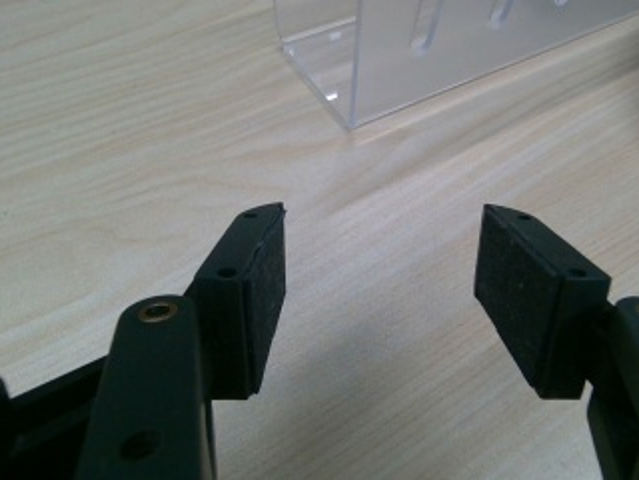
The extra depth of point (558,219) over point (236,435) is 3.6 cm.
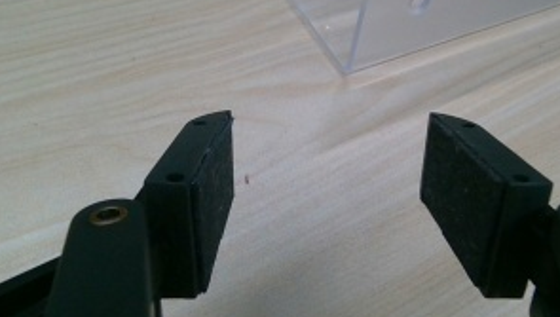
The extra depth of point (88,97) over point (238,234) is 2.9 cm.
